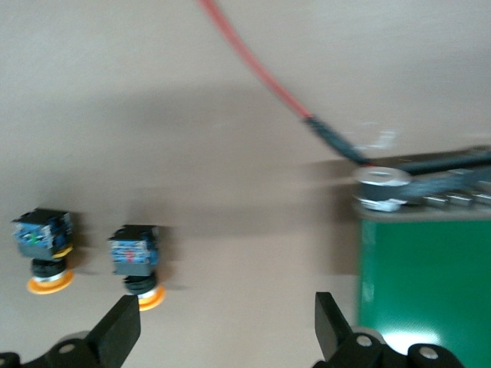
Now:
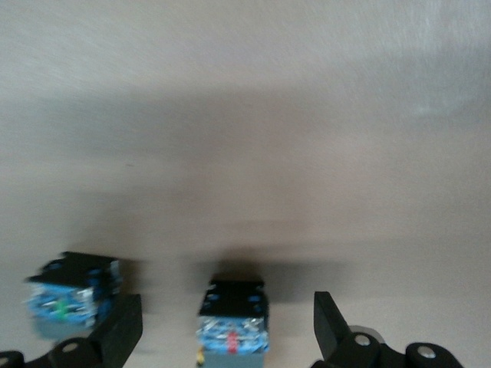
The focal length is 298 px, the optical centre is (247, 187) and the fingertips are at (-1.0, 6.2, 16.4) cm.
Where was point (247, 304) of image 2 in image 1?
[138, 235]
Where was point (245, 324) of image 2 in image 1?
[135, 245]
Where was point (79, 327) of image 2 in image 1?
[44, 249]
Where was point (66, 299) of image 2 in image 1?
[35, 232]
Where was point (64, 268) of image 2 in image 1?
[34, 216]
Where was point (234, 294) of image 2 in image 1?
[134, 230]
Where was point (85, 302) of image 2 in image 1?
[46, 234]
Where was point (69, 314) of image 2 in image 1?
[37, 241]
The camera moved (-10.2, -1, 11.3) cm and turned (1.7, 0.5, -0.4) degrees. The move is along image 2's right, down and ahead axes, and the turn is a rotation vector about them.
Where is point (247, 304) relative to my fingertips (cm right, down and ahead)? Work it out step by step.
Same point in image 1: (138, 235)
Lens distortion: small
Without the rotation = (138, 235) rotated by (-1.7, -0.5, 0.4) degrees = (134, 244)
Parallax in x = 134 - 247 = -113 px
Pixels from centre = 134 - 247 = -113 px
Depth = (focal length * move right - pixels from centre * move ahead) / parallax = (298 * (-10.2) - (-113) * 11.3) / (-113) = (-3039.6 - (-1276.9)) / (-113) = -1762.7 / (-113) = 15.6 cm
Right of the camera = (x - centre x) * depth / focal length = (247 - 247) * 15.6 / 298 = 0.0 cm
Down from the camera = (y - centre y) * depth / focal length = (304 - 187) * 15.6 / 298 = 6.1 cm
Offset = (right, down, depth) - fingertips = (0.0, 6.1, 15.6) - (-1.0, 6.2, 16.4) = (1.0, -0.1, -0.8) cm
Between the fingers? yes
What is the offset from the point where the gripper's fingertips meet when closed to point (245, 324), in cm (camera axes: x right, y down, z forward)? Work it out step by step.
Same point in image 1: (135, 245)
Lens distortion: small
Without the rotation = (135, 245) rotated by (-1.7, -0.5, 0.4) degrees = (131, 254)
Parallax in x = 131 - 245 = -114 px
Pixels from centre = 131 - 247 = -116 px
Depth = (focal length * move right - pixels from centre * move ahead) / parallax = (298 * (-10.2) - (-116) * 11.3) / (-114) = (-3039.6 - (-1310.8)) / (-114) = -1728.8 / (-114) = 15.2 cm
Right of the camera = (x - centre x) * depth / focal length = (245 - 247) * 15.2 / 298 = -0.1 cm
Down from the camera = (y - centre y) * depth / focal length = (324 - 187) * 15.2 / 298 = 7.0 cm
Offset = (right, down, depth) - fingertips = (-0.1, 7.0, 15.2) - (-1.0, 6.2, 16.4) = (0.9, 0.8, -1.2) cm
Between the fingers? yes
